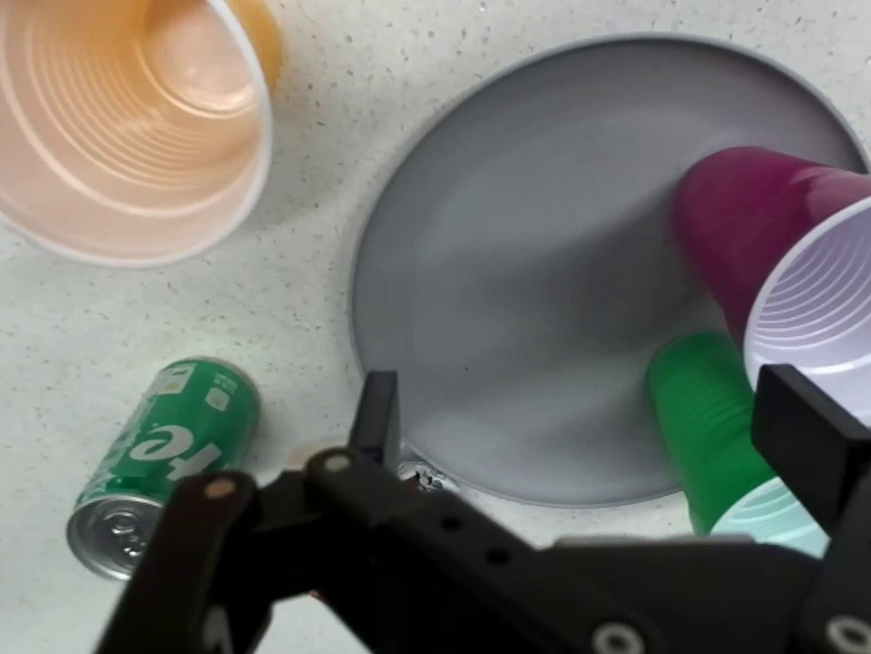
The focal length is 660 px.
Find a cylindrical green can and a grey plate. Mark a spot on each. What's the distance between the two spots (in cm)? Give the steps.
Cylindrical green can: at (186, 434), depth: about 29.9 cm
Grey plate: at (529, 287), depth: about 33.8 cm
Gap in the image plane: about 17.3 cm
Depth gap = 33.8 - 29.9 = 3.9 cm
Total distance = sqrt(gap in the image plane^2 + depth gap^2) = sqrt(17.3^2 + 3.9^2) = 17.7 cm
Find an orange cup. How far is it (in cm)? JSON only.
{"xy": [93, 98], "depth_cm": 23.6}
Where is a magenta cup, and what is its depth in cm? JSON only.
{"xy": [864, 266], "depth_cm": 26.2}
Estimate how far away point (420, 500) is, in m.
0.097
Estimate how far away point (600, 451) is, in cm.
39.5
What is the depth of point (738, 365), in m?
0.315
